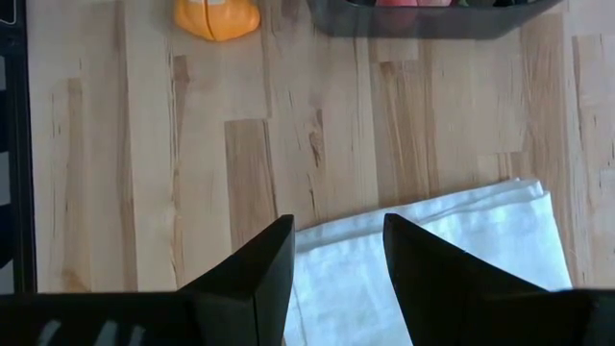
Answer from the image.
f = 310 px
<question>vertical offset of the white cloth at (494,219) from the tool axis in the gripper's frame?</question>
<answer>Down by 68 mm</answer>
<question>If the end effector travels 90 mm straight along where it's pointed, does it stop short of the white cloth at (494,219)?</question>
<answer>Yes</answer>
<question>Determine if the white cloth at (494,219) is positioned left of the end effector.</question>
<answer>No</answer>
